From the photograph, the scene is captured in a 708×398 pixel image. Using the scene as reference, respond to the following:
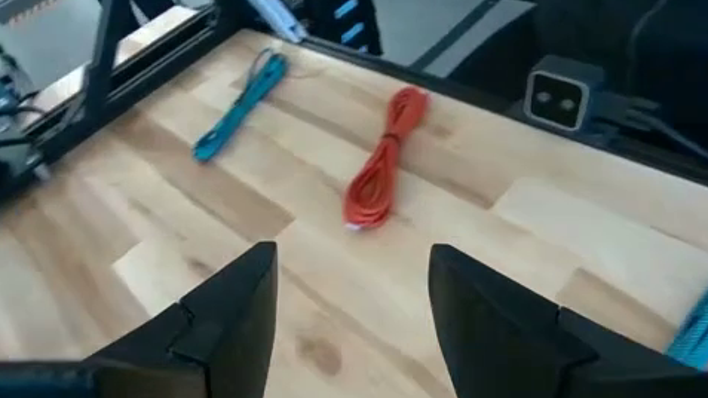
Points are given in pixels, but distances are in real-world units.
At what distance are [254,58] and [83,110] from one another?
0.212m

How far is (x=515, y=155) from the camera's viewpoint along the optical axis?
0.394 metres

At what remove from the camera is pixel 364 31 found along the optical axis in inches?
31.71

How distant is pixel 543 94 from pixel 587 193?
0.084 m

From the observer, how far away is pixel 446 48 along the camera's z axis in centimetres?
218.0

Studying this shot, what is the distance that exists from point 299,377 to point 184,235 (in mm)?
173

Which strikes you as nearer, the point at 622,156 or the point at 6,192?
the point at 622,156

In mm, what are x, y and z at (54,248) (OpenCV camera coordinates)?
(-283, 47, 434)

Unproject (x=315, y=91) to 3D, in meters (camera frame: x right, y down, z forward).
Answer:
(-0.042, -0.116, 0.512)

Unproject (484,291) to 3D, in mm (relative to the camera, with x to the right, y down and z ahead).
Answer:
(22, 15, 82)

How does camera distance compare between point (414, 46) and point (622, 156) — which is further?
point (414, 46)

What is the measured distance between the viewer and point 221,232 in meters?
0.404

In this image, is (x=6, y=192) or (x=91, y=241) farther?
(x=6, y=192)

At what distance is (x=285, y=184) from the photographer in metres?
0.427

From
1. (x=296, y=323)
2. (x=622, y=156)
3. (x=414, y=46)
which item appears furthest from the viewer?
(x=414, y=46)

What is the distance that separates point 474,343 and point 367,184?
0.306 metres

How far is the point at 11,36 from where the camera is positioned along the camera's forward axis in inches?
77.98

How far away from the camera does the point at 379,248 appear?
361 mm

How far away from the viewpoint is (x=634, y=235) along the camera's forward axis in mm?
327

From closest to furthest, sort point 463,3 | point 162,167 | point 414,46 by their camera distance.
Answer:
point 162,167
point 414,46
point 463,3

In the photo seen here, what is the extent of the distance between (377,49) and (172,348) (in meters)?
0.834

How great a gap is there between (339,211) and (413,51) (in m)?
1.961

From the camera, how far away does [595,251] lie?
1.067ft
